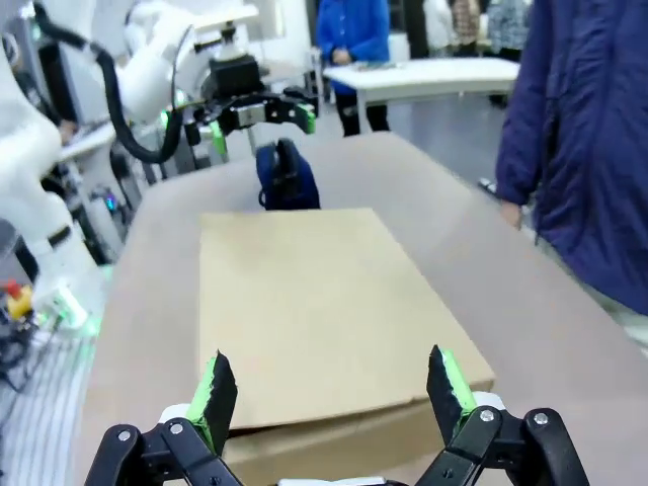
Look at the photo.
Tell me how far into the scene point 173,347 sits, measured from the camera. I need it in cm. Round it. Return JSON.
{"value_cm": 39}

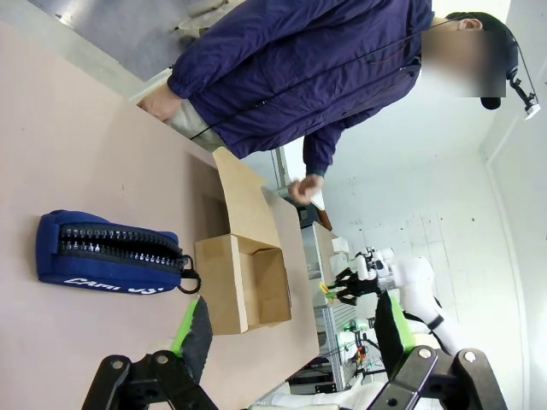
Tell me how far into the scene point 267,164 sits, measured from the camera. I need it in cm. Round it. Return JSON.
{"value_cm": 237}

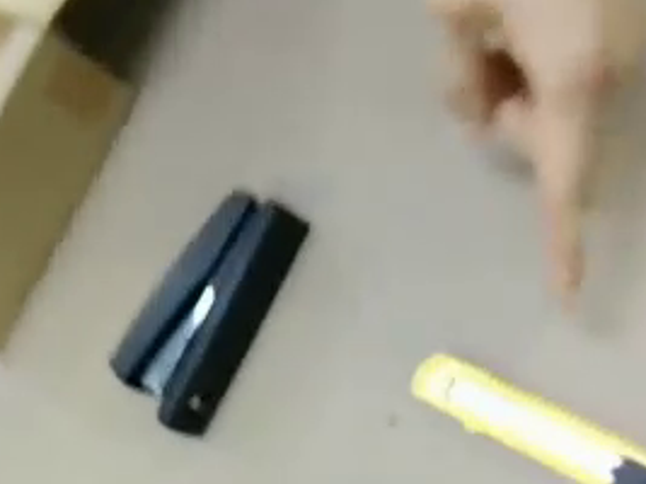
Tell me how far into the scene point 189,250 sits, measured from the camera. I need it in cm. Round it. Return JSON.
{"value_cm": 43}

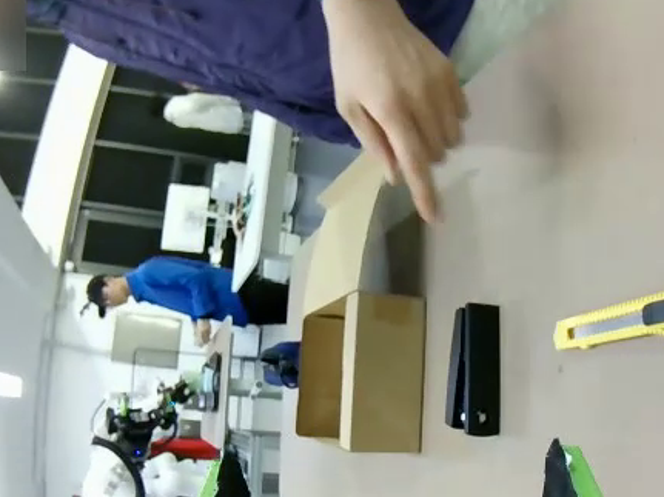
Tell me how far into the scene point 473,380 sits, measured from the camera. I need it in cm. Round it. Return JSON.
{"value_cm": 47}

